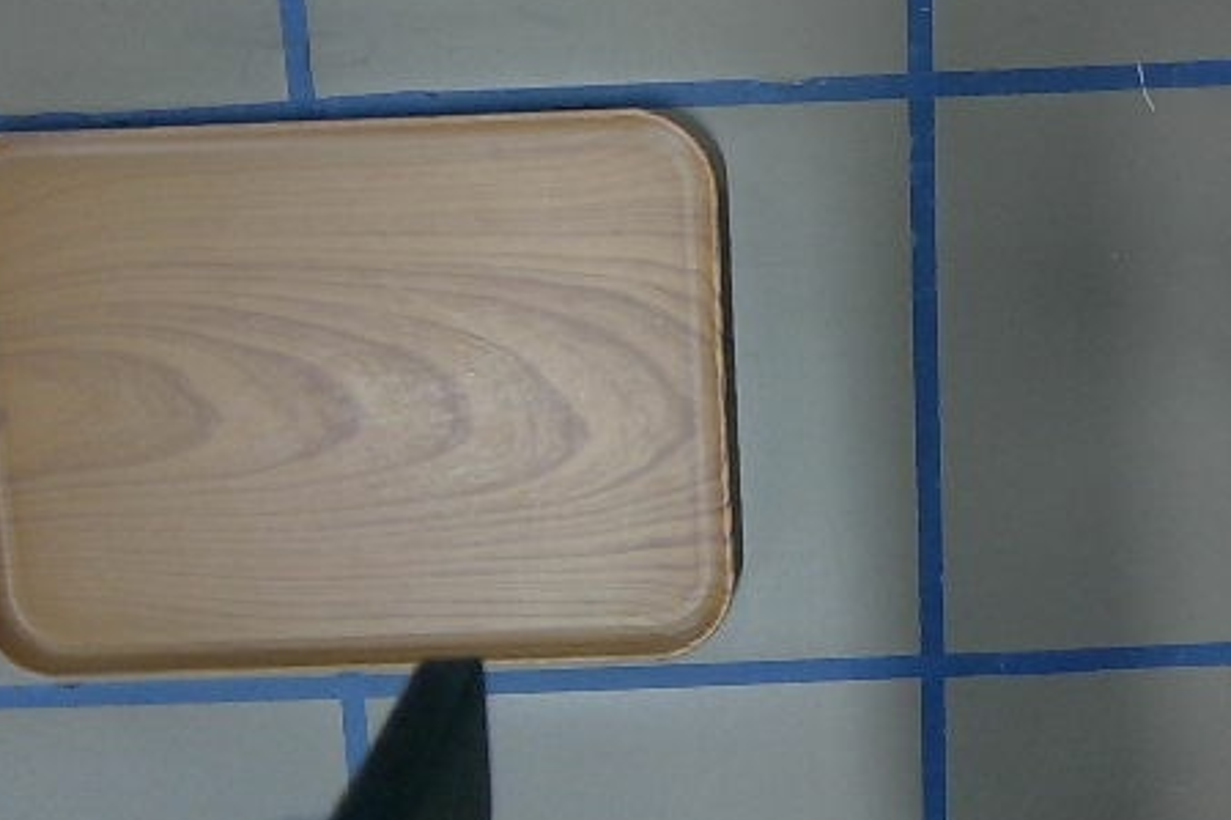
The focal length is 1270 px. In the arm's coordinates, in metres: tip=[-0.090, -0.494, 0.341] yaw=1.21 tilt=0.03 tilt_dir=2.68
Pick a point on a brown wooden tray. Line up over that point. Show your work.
Brown wooden tray: pixel (360, 390)
Going straight down, the gripper lands at: (802, 302)
Error right in the image ~ -0.179 m
Error up in the image ~ -0.031 m
Image right, in the arm's axes = (cos(yaw), sin(yaw)) = (cos(1.21), sin(1.21)) = (0.353, 0.936)
Image up, in the arm's axes = (-sin(yaw), cos(yaw)) = (-0.936, 0.353)
Move = error right * image right + error up * image up = -0.179 * (0.353, 0.936) + (-0.031) * (-0.936, 0.353) = (-0.034, -0.178) m
Goal = tip + move = (-0.090, -0.494) + (-0.034, -0.178) = (-0.124, -0.672) m
Length of the move = sqrt((-0.034)**2 + (-0.178)**2) = 0.181 m
Lined up to begin with (within 0.02 m)? 0.181 >= 0.02, so no
